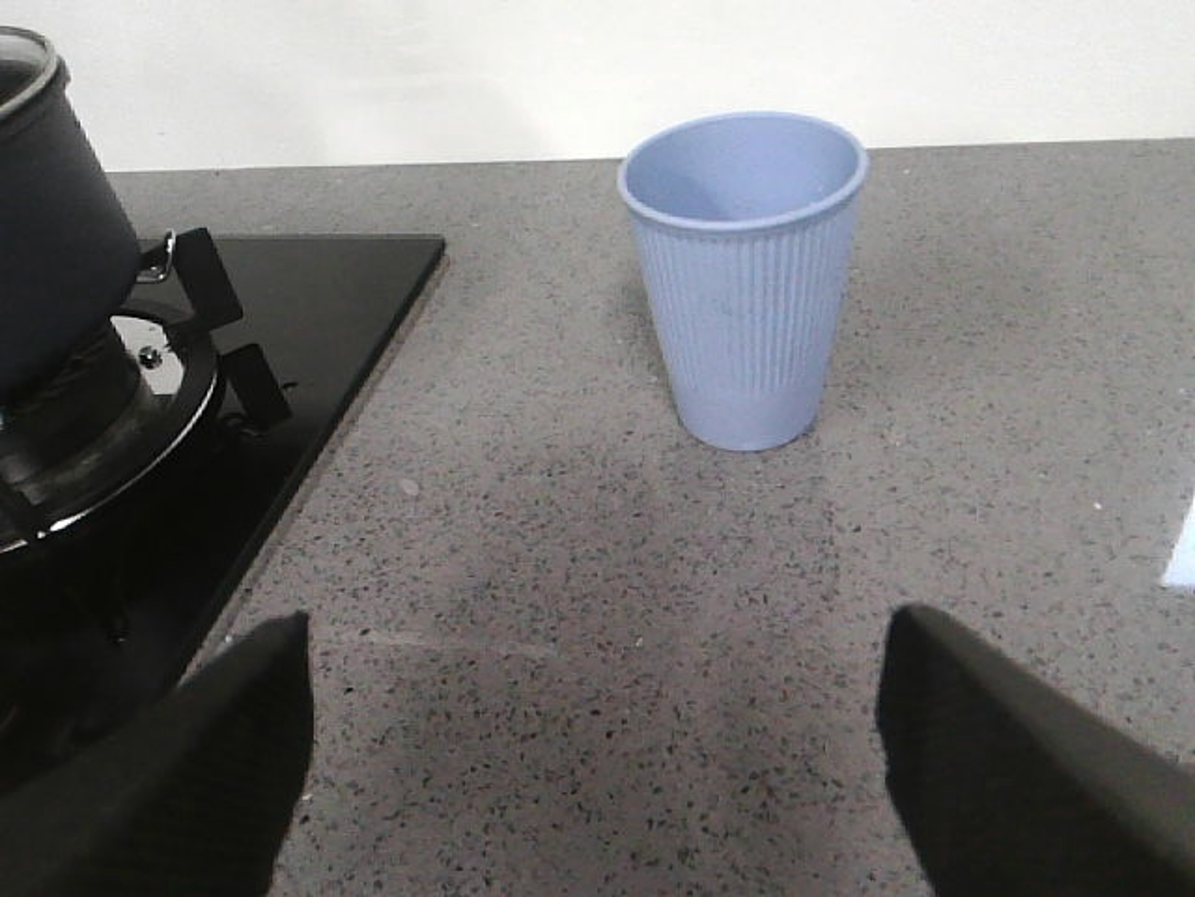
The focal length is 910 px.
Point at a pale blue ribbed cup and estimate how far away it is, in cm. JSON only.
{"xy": [740, 197], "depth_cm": 34.4}
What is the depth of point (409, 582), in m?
0.327
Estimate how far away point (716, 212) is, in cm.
34.7
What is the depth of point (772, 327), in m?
0.304
